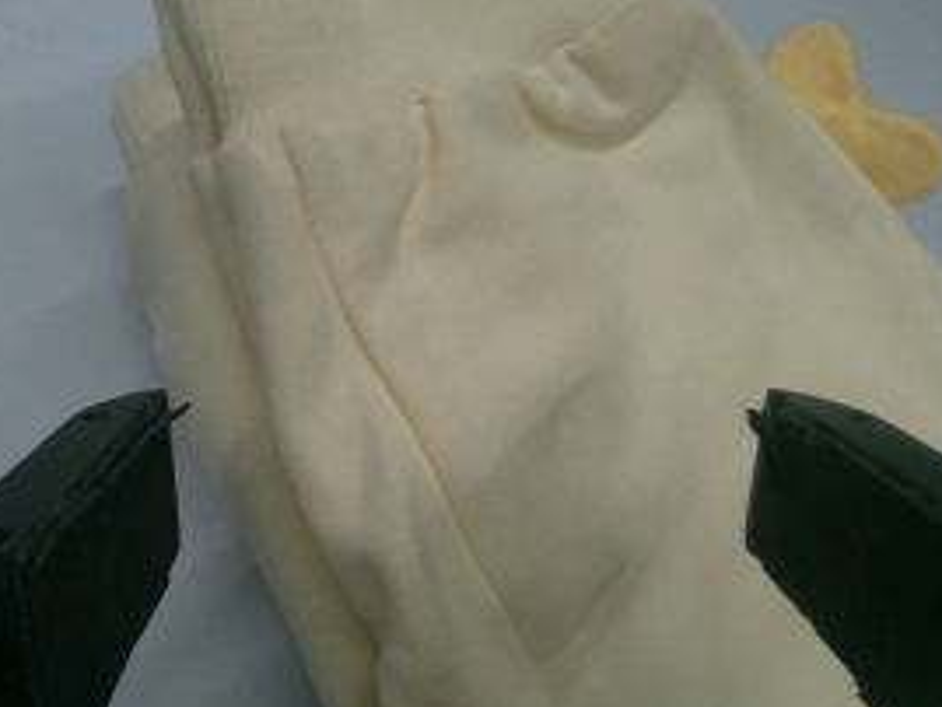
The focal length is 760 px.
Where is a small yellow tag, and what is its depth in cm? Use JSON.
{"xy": [894, 145], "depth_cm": 16.2}
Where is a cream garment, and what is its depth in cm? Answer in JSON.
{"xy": [513, 236], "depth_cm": 12.2}
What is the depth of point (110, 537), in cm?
7.7
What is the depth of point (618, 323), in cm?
13.1
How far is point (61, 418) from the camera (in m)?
0.146
